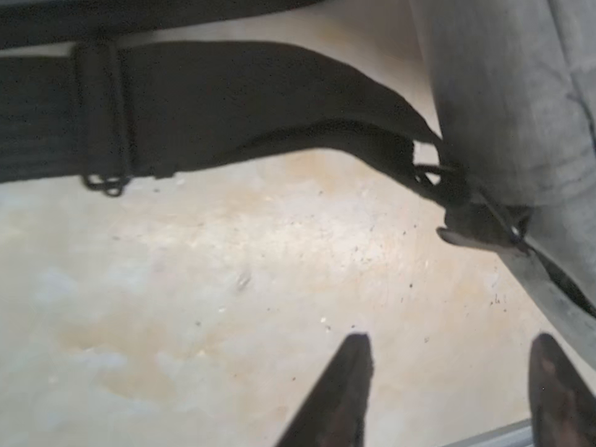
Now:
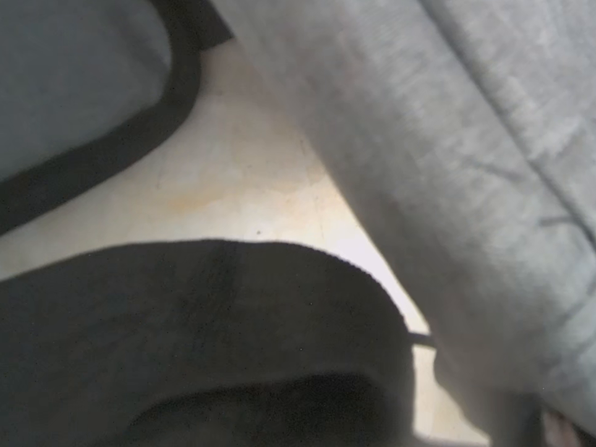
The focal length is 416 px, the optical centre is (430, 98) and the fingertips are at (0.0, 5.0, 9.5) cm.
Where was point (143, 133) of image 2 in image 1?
out of view
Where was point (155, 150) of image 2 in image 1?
[324, 1]
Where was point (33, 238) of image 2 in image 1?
[240, 28]
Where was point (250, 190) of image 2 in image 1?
[372, 46]
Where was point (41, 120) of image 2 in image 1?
out of view
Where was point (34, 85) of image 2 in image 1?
out of view
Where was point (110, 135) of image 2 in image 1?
out of view
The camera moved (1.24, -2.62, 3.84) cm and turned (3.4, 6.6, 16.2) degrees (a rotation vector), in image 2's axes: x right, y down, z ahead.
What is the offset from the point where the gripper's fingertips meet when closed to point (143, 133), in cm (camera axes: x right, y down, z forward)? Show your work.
Same point in image 1: out of view, so can't triangulate
Depth by eye ≈ 11.8 cm
Right of the camera = (x - centre x) × depth / focal length = (143 - 430) × 11.8 / 416 = -8.1 cm
Down from the camera = (y - centre y) × depth / focal length = (133 - 98) × 11.8 / 416 = 1.0 cm
From the fingertips = (right, down, depth) - fingertips = (-8.1, 1.0, 11.8) - (0.0, 5.0, 9.5) = (-8.1, -4.0, 2.3) cm
Between the fingers? no
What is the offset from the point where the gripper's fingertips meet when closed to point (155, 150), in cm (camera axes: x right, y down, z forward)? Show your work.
Same point in image 1: (324, 1)
Lens distortion: small
Without the rotation = (324, 1) rotated by (-3.4, -6.6, -16.2) degrees = (253, 64)
Disparity in x = 253 - 155 = 98 px
Pixels from centre = 253 - 430 = -177 px
Depth = (focal length × move right - pixels from centre × move ahead) / disparity = (416 × 1.24 - (-177) × 3.84) / 98 = (515.84 - (-679.68)) / 98 = 1195.52 / 98 = 12.2 cm
Right of the camera = (x - centre x) × depth / focal length = (155 - 430) × 12.2 / 416 = -8.1 cm
Down from the camera = (y - centre y) × depth / focal length = (150 - 98) × 12.2 / 416 = 1.5 cm
From the fingertips = (right, down, depth) - fingertips = (-8.1, 1.5, 12.2) - (0.0, 5.0, 9.5) = (-8.1, -3.5, 2.7) cm
Between the fingers? no
